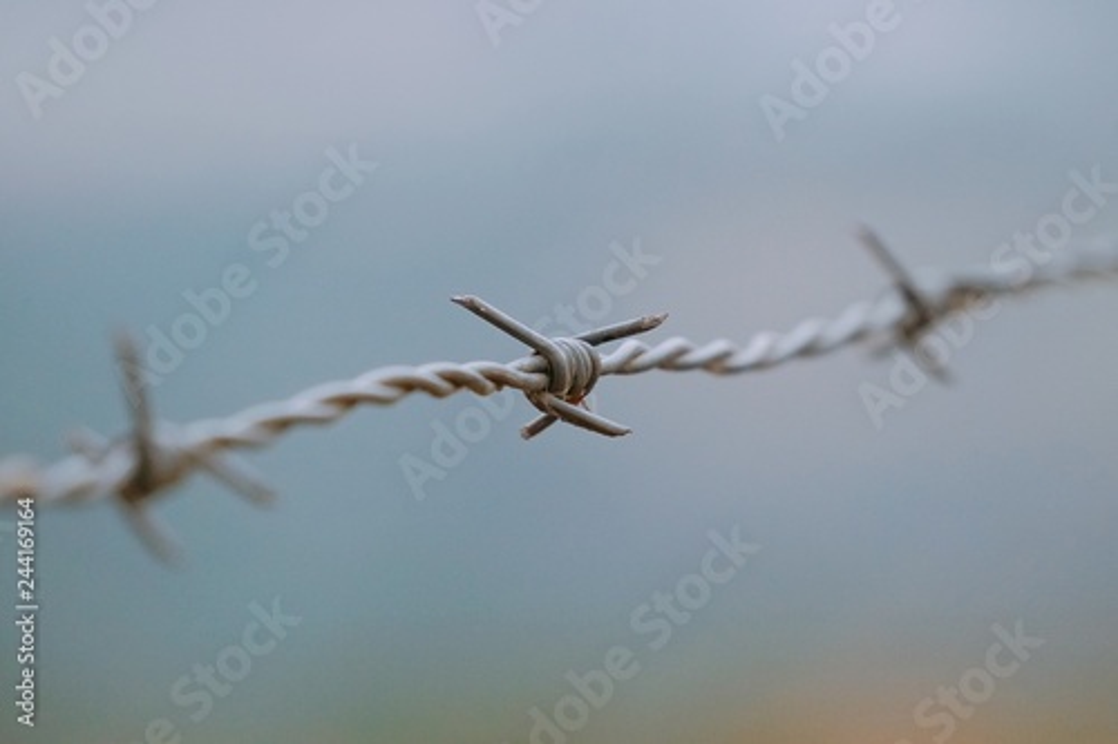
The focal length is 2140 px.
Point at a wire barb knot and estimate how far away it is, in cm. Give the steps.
Pixel: (155, 459)
Endpoints: (117, 336), (177, 555)
Size in the image = √((177 − 117)² + (555 − 336)²) = 227 px
Real size ≈ 3.3 cm
Distance from the camera = focal length × real size ÷ size in the image = 2140 × 3.3 ÷ 227 = 31.1 cm
